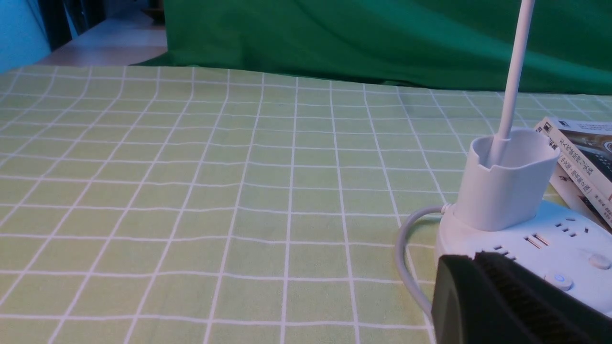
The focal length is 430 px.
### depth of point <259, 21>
59.7 cm

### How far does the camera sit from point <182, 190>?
41.8 cm

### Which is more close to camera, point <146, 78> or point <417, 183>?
point <417, 183>

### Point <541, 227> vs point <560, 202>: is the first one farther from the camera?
no

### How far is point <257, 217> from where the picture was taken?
38.5 cm

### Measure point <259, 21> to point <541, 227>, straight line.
44.2 cm

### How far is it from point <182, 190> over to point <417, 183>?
23.2 cm

